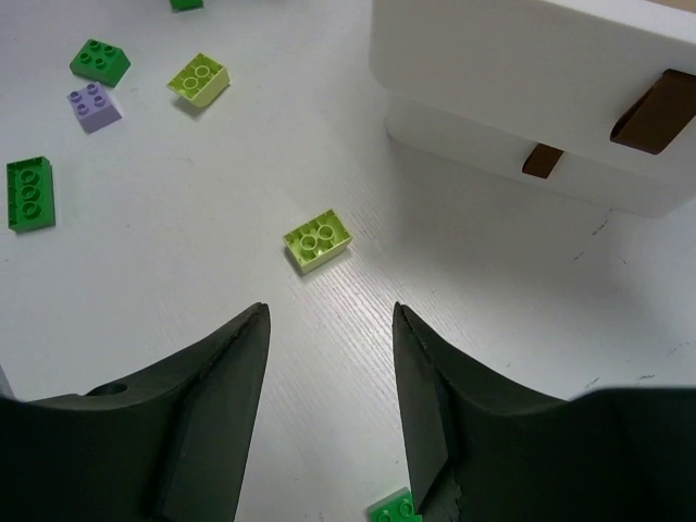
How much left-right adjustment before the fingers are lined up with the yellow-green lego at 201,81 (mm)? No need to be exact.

left by 132

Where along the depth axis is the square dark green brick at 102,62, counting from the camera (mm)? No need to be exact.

393

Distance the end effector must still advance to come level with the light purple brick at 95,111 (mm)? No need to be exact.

266

